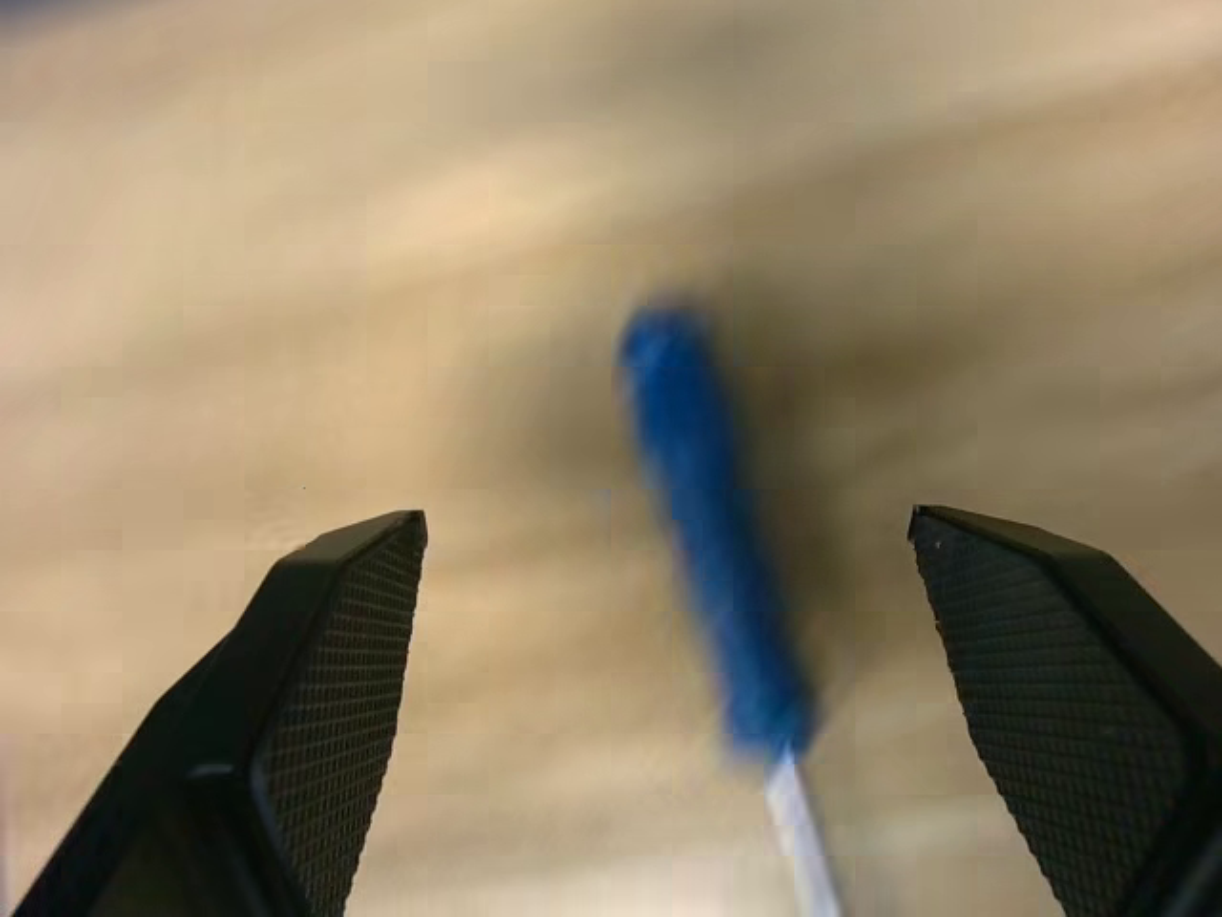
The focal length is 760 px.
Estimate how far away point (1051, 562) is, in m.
0.075
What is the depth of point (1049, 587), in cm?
7.4
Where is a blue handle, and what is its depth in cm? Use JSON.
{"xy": [701, 512], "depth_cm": 14.6}
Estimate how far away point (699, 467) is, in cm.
14.8
